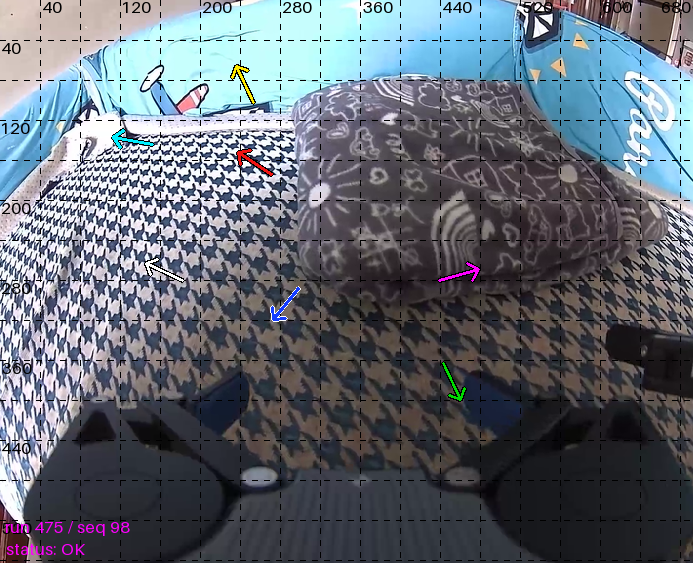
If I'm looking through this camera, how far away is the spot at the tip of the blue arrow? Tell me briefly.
Estimated at 9 in.
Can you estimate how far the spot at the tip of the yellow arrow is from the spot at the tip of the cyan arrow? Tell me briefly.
About 10 in apart.
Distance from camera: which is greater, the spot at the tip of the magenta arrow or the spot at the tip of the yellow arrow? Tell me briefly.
The more distant is the spot at the tip of the yellow arrow.
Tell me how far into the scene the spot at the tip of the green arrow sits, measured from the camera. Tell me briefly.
7 in.
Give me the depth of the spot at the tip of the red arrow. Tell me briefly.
It's roughly 14 in from the lens.
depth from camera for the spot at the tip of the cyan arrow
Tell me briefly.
That's 18 in.
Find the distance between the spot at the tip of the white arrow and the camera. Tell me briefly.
It's roughly 11 in from the lens.
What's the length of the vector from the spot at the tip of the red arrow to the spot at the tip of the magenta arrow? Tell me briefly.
approx 12 in
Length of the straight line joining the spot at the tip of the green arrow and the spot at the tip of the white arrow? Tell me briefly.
approx 11 in
